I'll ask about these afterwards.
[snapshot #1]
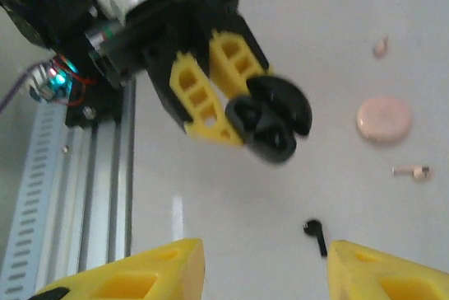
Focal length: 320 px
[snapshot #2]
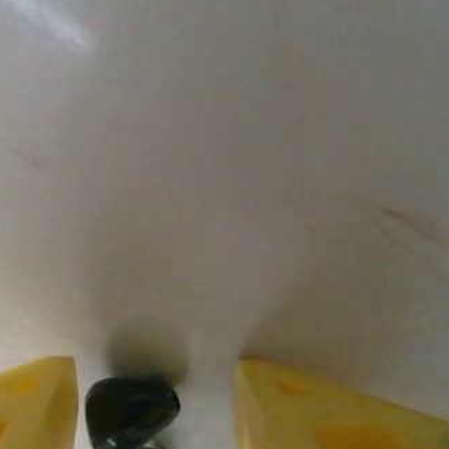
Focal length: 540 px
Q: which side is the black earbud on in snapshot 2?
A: Left
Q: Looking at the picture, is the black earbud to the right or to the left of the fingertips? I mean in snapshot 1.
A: Right
